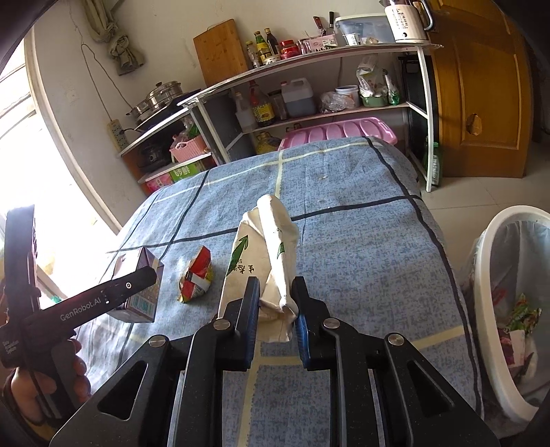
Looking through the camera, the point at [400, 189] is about 8.5 in away.
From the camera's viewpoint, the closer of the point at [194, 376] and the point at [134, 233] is the point at [194, 376].
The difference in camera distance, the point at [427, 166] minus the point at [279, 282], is 27.4 in.
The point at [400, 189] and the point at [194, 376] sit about 10.1 in from each other.
